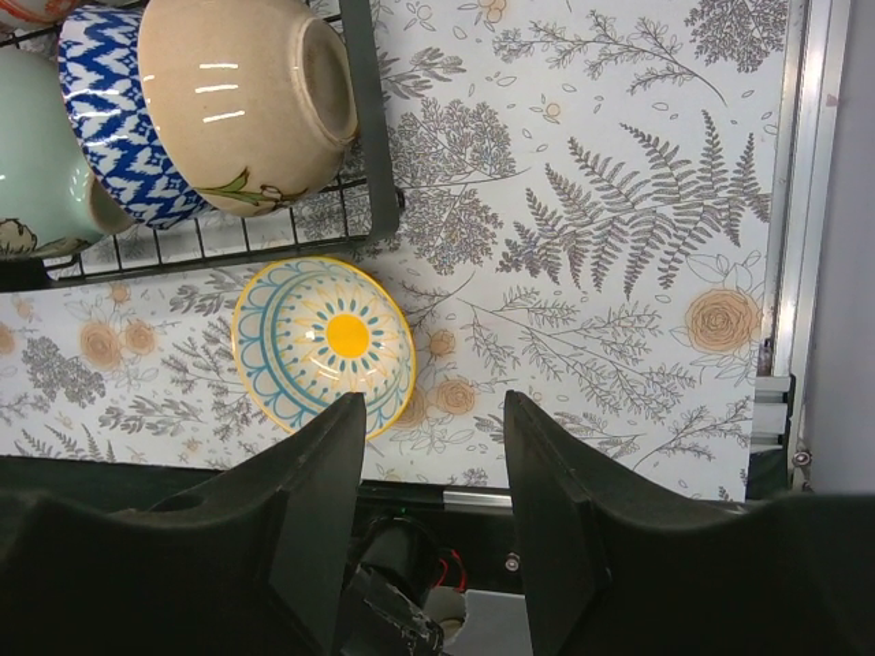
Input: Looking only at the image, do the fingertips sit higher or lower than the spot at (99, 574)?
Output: higher
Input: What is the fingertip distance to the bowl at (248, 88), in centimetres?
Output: ~17.2 cm
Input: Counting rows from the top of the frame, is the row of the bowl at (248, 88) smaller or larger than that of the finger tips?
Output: smaller
